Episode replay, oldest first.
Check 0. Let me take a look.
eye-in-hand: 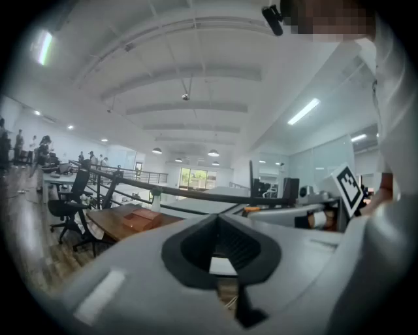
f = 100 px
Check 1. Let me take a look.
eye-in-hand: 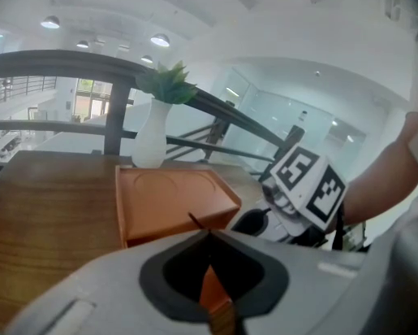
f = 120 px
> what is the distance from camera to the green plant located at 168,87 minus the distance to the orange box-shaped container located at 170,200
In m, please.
0.04 metres.
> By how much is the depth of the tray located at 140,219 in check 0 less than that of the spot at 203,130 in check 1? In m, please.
1.63 metres.
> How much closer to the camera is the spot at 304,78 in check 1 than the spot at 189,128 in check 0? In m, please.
2.20 metres.
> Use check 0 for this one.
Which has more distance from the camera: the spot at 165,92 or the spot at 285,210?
The spot at 165,92.
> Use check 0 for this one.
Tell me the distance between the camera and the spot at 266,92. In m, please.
1.65 metres.
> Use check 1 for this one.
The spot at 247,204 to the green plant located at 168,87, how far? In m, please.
0.44 metres.
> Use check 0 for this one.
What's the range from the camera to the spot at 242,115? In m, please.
3.53 metres.
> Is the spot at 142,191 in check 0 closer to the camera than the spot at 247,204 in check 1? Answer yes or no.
No.
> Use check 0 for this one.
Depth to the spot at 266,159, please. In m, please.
3.53 metres.
